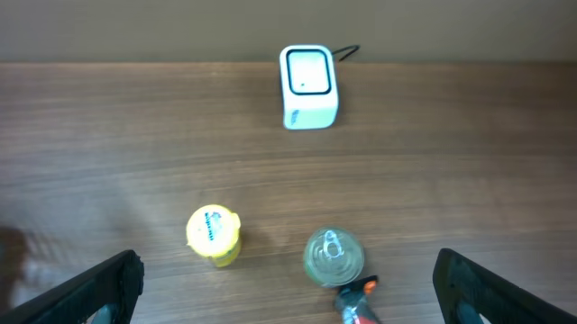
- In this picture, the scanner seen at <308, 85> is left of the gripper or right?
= right
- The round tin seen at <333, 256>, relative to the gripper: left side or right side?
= right
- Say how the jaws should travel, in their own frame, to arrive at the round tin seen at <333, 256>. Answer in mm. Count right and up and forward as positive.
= 58, -205, 217
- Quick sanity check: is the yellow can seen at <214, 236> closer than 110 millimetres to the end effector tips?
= no
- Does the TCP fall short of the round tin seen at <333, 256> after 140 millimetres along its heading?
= yes
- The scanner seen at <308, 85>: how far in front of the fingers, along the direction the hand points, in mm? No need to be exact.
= 415
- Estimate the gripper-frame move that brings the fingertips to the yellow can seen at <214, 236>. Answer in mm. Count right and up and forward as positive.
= -80, -138, 178
